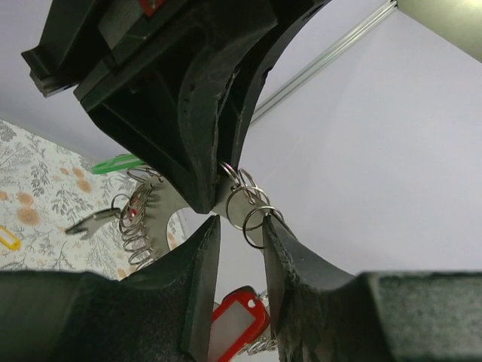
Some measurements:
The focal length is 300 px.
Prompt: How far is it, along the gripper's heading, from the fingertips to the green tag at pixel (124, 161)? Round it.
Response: Around 0.04 meters to go.

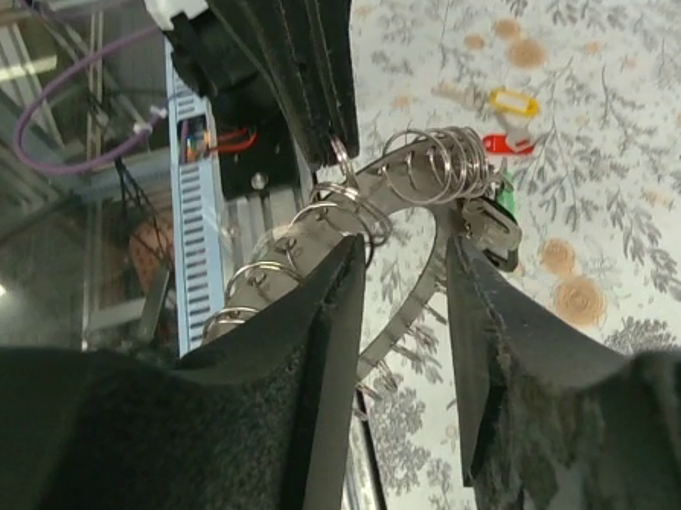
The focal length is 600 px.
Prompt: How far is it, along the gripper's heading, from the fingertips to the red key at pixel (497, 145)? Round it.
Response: Around 0.29 meters to go.

